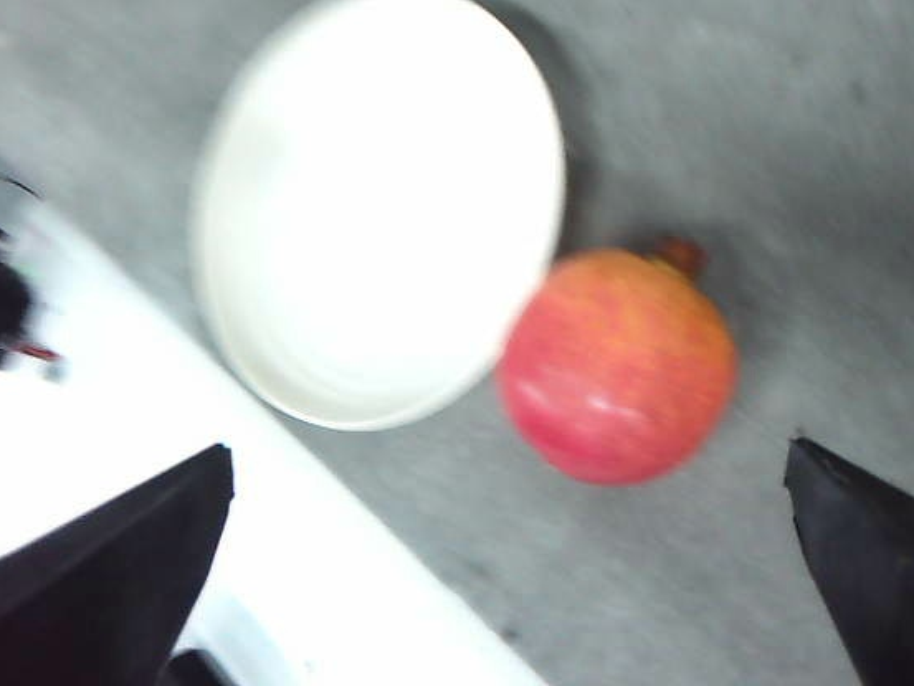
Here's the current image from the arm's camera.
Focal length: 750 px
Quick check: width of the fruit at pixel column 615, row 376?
0.076 meters
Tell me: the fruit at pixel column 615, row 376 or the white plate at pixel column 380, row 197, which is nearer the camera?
the fruit
